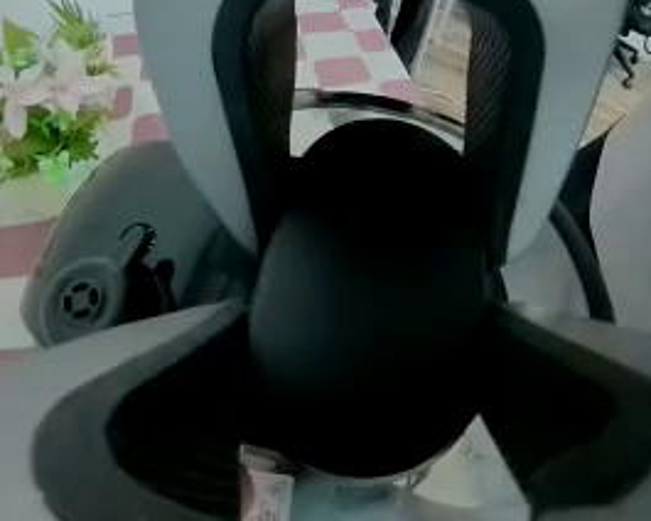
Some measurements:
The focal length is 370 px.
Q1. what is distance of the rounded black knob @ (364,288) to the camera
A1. The camera is 10.7 cm from the rounded black knob @ (364,288).

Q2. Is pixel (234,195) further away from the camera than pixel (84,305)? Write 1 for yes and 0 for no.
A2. 0

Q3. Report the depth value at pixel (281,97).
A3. Looks like 9.3 cm.

